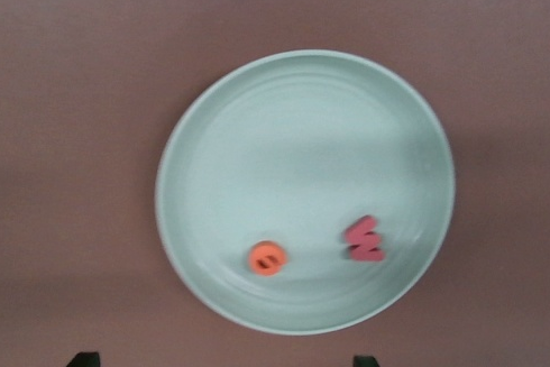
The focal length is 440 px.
The range from the camera to the green plate located at [289, 138] is 29.6 cm.
The real width of the green plate located at [289, 138] is roughly 19.7 cm.
